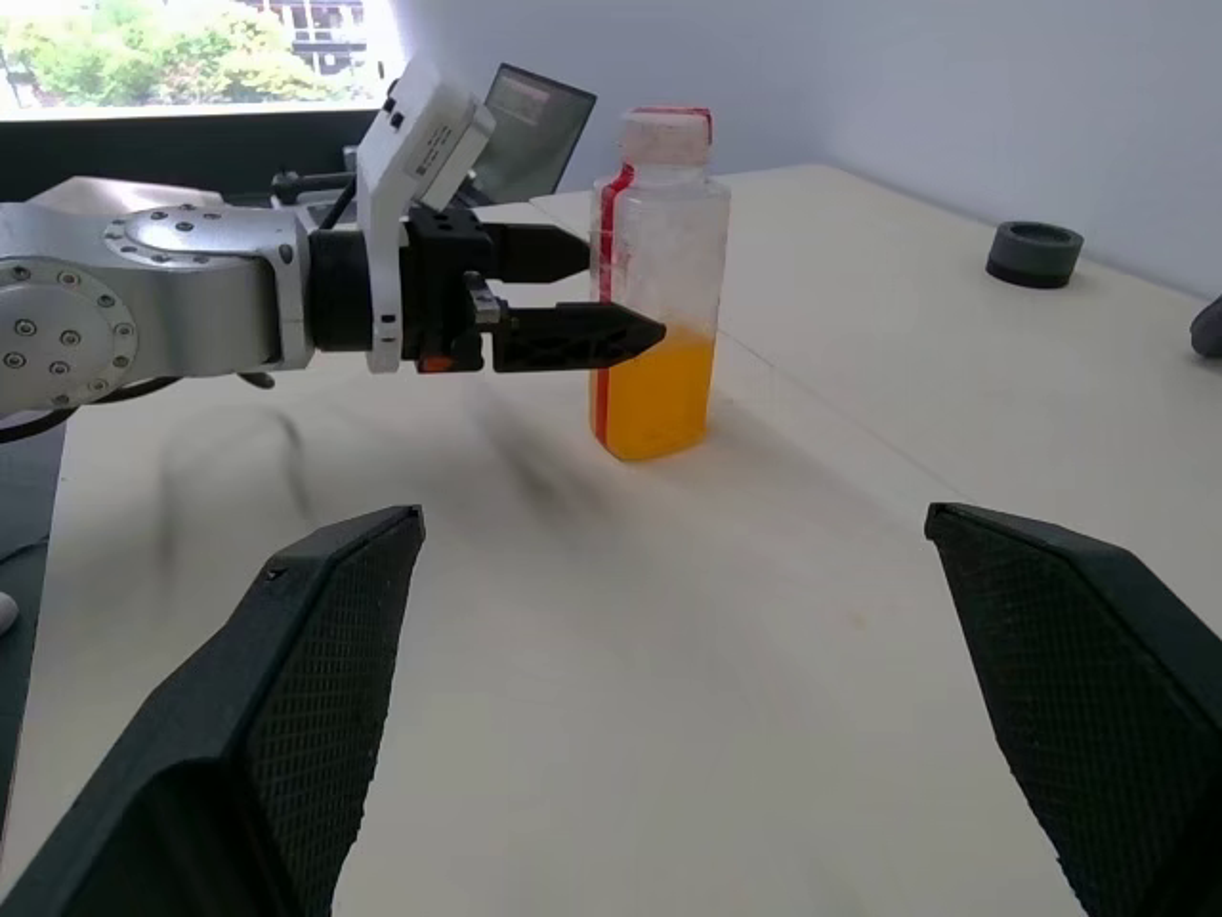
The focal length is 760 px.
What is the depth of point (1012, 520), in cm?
9.0
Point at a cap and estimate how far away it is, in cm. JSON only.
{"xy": [663, 134], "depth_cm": 31.2}
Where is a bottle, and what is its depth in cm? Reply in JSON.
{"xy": [659, 224], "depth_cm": 32.2}
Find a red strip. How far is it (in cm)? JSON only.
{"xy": [625, 176], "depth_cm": 32.6}
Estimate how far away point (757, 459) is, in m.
0.388
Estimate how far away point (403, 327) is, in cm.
29.6
